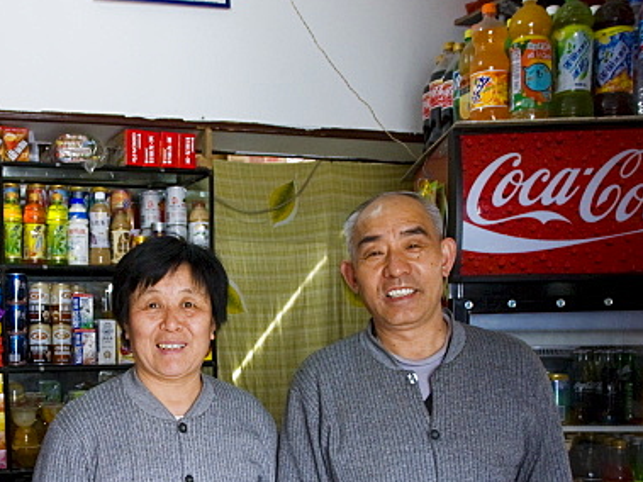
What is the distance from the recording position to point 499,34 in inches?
123

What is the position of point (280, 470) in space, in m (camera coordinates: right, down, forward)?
(-0.09, 0.50, 1.81)

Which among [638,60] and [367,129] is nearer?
[638,60]

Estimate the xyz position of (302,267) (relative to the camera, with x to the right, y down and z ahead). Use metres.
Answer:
(-0.10, 0.12, 3.83)

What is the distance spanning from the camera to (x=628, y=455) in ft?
9.18

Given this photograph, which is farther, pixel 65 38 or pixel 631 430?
pixel 65 38

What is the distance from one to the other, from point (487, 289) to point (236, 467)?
38.7 inches

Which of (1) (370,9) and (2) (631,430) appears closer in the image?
(2) (631,430)

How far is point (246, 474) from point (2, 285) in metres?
1.83

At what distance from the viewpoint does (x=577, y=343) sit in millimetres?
2809

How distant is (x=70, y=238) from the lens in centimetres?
327

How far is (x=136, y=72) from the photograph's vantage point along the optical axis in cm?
347

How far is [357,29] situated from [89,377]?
1.89m

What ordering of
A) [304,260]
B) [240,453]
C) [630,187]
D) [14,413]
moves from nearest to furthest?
1. [240,453]
2. [630,187]
3. [14,413]
4. [304,260]

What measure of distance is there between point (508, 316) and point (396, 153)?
5.06ft

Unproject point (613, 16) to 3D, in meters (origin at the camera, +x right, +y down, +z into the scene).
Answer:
(0.82, -0.64, 2.84)

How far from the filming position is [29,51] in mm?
3282

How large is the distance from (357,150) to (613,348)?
1.60 metres

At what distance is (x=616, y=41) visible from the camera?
2777 millimetres

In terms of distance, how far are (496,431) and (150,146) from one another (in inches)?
80.6

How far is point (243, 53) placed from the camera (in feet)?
12.1

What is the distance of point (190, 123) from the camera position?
11.6 ft

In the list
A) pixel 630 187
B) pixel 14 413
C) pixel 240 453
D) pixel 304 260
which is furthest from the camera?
pixel 304 260
